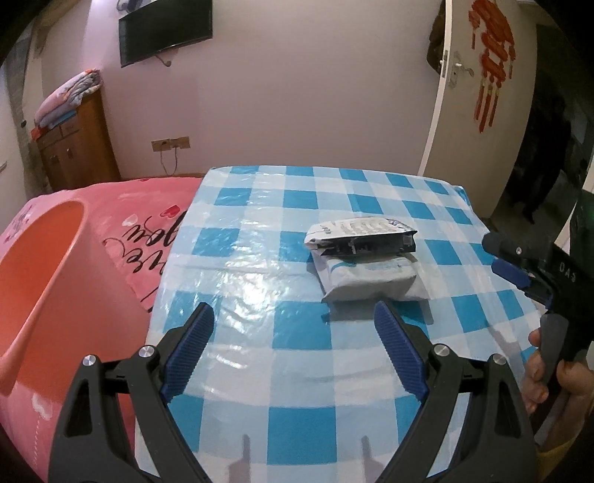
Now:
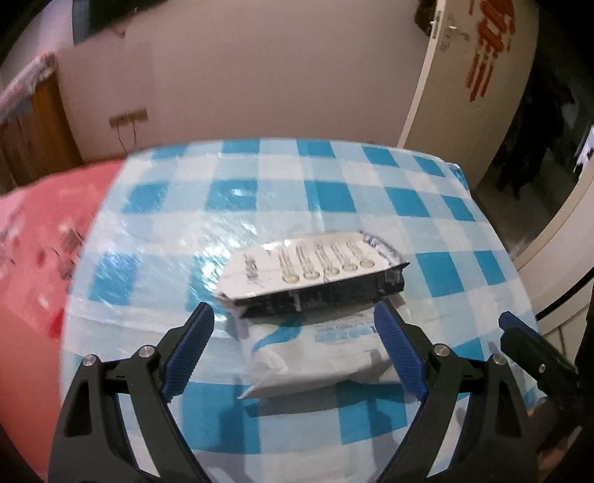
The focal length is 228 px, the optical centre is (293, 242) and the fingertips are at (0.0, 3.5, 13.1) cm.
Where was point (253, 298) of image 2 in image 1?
[331, 240]
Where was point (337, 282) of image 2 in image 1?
[376, 235]
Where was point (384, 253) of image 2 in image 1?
[402, 227]
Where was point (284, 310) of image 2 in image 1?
[346, 252]
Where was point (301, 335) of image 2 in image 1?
[357, 266]
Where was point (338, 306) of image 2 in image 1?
[377, 254]
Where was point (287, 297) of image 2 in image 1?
[348, 245]
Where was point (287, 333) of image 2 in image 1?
[349, 264]
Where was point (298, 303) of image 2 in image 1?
[354, 249]
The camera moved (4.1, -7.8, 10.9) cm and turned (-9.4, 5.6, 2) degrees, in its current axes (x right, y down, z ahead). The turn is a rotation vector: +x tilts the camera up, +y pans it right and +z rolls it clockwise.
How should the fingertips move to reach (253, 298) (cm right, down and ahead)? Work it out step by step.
Same point in image 1: (331, 240)
Lens distortion: small
With the camera's turn undone = (331, 240) rotated by (9.4, -5.6, -2) degrees = (308, 201)
Shift in y = 201 - 298 = -97 px
Pixels from centre = 201 - 242 = -41 px
Depth = (focal length * move down - pixels from centre * move ahead) / shift = (228 * (-7.8) - (-41) * 10.9) / (-97) = (-1778.4 - (-446.9)) / (-97) = -1331.5 / (-97) = 13.7 cm
Right of the camera = (x - centre x) * depth / focal length = (253 - 293) * 13.7 / 228 = -2.4 cm
Down from the camera = (y - centre y) * depth / focal length = (298 - 242) * 13.7 / 228 = 3.4 cm
Offset = (right, down, depth) - fingertips = (-2.4, 3.4, 13.7) - (0.0, 3.5, 13.1) = (-2.4, -0.1, 0.6) cm
Is that point where the fingertips would close? maybe
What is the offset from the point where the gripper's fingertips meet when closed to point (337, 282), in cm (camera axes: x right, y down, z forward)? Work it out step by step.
Same point in image 1: (376, 235)
Lens distortion: small
With the camera's turn undone = (376, 235) rotated by (9.4, -5.6, -2) degrees = (352, 195)
Shift in y = 195 - 282 = -87 px
Pixels from centre = 195 - 242 = -47 px
Depth = (focal length * move down - pixels from centre * move ahead) / shift = (228 * (-7.8) - (-47) * 10.9) / (-87) = (-1778.4 - (-512.3)) / (-87) = -1266.1 / (-87) = 14.6 cm
Right of the camera = (x - centre x) * depth / focal length = (337 - 293) * 14.6 / 228 = 2.8 cm
Down from the camera = (y - centre y) * depth / focal length = (282 - 242) * 14.6 / 228 = 2.6 cm
Offset = (right, down, depth) - fingertips = (2.8, 2.6, 14.6) - (0.0, 3.5, 13.1) = (2.8, -0.9, 1.5) cm
Is that point where the fingertips would close? no
